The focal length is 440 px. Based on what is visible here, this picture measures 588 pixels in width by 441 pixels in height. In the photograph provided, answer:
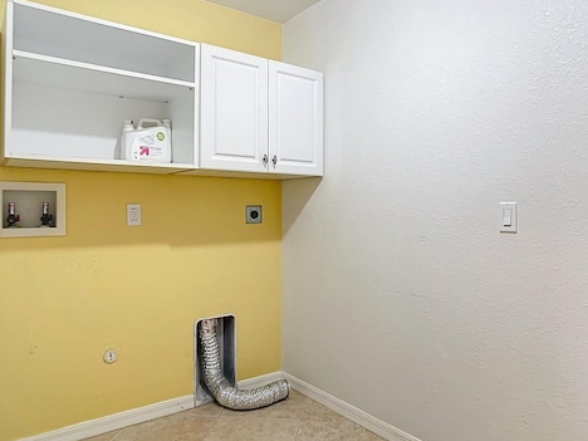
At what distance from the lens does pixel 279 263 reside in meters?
3.13

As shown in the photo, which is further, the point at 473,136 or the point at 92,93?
the point at 92,93

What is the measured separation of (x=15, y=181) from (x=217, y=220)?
1093 mm

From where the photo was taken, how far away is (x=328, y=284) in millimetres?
2722

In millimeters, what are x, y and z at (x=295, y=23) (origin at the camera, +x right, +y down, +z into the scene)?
(16, -1338, 2967)

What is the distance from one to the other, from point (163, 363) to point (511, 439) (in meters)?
1.90

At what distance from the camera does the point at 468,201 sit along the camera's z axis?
1931 mm

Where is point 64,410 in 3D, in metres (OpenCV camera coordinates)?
(-1.19, 0.99, 2.37)

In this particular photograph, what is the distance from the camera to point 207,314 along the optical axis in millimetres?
2816

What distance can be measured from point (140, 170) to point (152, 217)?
13.3 inches

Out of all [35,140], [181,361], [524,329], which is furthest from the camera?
[181,361]

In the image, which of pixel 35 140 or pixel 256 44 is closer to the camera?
pixel 35 140

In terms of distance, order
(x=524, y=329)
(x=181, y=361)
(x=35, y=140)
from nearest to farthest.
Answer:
(x=524, y=329)
(x=35, y=140)
(x=181, y=361)

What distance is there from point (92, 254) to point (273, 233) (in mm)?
1161

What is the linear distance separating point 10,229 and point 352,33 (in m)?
2.08

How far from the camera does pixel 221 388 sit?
8.90ft

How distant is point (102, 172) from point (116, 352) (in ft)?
3.29

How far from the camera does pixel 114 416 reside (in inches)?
98.1

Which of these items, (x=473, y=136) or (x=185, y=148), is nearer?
(x=473, y=136)

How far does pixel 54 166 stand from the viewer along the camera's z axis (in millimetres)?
2217

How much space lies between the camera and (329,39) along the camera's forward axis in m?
2.69

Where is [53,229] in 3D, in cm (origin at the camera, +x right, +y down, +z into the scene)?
(-123, 4, 232)

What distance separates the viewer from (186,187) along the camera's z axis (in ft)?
8.95
